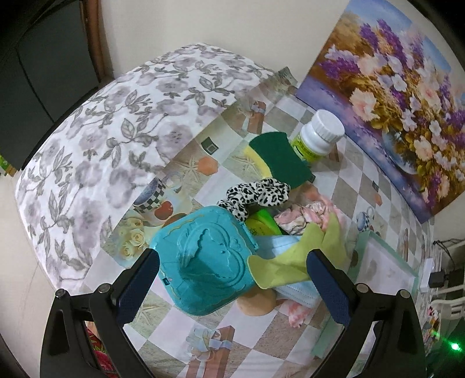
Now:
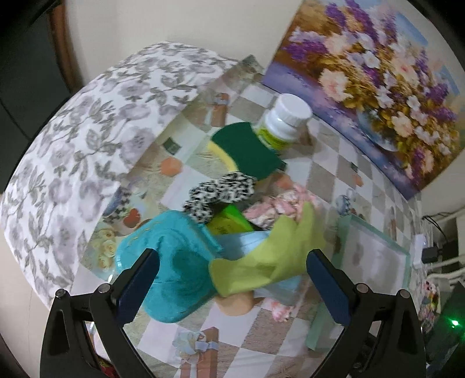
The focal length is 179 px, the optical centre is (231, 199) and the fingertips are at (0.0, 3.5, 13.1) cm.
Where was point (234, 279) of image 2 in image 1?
[269, 275]
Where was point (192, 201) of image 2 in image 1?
[228, 201]
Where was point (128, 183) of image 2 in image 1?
[164, 175]
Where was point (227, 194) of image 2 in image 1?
[265, 198]
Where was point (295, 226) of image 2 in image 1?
[322, 235]
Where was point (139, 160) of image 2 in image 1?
[177, 155]
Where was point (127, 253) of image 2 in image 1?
[165, 242]
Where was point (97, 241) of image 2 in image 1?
[124, 229]
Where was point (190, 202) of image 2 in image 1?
[225, 201]
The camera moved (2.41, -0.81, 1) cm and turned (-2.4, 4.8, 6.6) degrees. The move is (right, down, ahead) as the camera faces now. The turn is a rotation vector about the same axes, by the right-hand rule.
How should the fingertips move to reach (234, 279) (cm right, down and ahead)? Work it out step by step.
In image 1: (269, 275)
Lens distortion: too large to triangulate
Depth ≈ 11.5 cm
Right of the camera ≈ 0.2 cm
Down from the camera ≈ 5.5 cm
From the fingertips = (right, down, depth) - fingertips = (0.2, 5.5, 11.5) - (0.0, 3.5, 13.1) = (0.2, 2.0, -1.6) cm
Would closing now pinch that exact spot? maybe
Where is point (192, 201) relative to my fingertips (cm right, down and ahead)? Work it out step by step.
In image 1: (228, 201)
Lens distortion: small
Without the rotation = (228, 201) rotated by (2.4, -4.8, -6.6) degrees = (213, 195)
Parallax in x = 213 - 192 = 21 px
Pixels from centre = 213 - 231 = -18 px
Depth = (focal length × move right - pixels from centre × move ahead) / parallax = (179 × 2.41 - (-18) × 1) / 21 = (431.39 - (-18)) / 21 = 449.39 / 21 = 21.4 cm
Right of the camera = (x - centre x) × depth / focal length = (192 - 231) × 21.4 / 179 = -4.7 cm
Down from the camera = (y - centre y) × depth / focal length = (201 - 199) × 21.4 / 179 = 0.2 cm
From the fingertips = (right, down, depth) - fingertips = (-4.7, 0.2, 21.4) - (0.0, 3.5, 13.1) = (-4.7, -3.3, 8.3) cm
Would closing now pinch that exact spot? no
